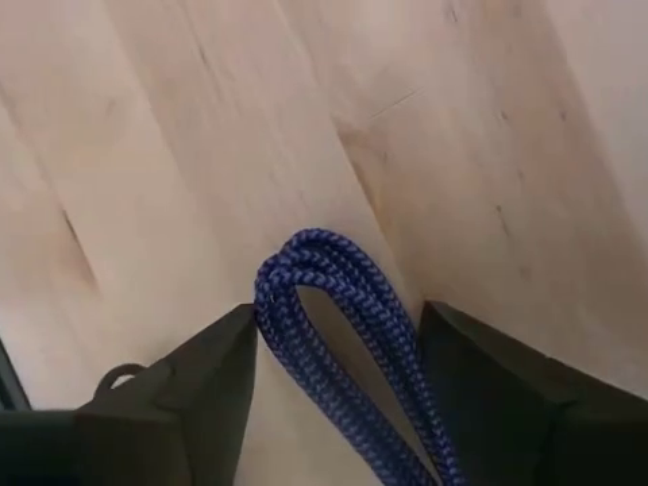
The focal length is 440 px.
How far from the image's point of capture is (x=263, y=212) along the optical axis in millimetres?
114

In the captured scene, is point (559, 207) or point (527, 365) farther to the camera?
point (559, 207)

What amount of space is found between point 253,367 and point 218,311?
0.03 m

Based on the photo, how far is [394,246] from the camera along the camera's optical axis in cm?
10.6

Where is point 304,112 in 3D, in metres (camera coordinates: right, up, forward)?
(-0.005, 0.032, 0.107)

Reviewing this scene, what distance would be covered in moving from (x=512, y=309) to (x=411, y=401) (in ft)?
0.10

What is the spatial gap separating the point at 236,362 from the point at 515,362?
4.8 cm

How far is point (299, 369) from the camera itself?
0.10 meters

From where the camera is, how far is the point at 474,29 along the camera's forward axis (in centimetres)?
9.4

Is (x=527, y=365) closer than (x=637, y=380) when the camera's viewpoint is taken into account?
Yes

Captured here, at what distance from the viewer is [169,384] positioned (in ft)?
0.20

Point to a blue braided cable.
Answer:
[381, 320]

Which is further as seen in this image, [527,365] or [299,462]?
[299,462]

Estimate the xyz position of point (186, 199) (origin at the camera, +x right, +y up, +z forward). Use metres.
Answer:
(-0.038, 0.012, 0.120)

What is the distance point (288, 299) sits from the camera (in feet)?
0.33

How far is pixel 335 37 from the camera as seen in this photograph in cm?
10.2

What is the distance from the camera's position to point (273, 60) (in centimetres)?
10.7
